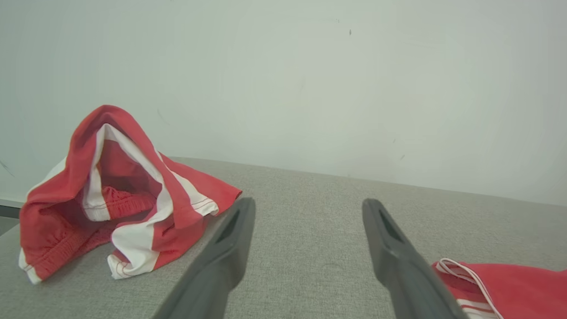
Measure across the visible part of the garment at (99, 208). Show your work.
True size ≈ 12.9 cm
Edges: (50, 172), (169, 261)
Size in pixels = √((169 − 50)² + (261 − 172)²) = 149 px
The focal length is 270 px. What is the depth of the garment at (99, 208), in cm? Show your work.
Distance from the camera = focal length × true size / size in pixels = 270 × 12.9 / 149 = 23.4 cm
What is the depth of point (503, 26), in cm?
52.5
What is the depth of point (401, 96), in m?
0.594
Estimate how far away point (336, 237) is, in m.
0.311
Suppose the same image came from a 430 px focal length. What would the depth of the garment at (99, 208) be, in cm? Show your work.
Distance from the camera = focal length × true size / size in pixels = 430 × 12.9 / 149 = 37.2 cm
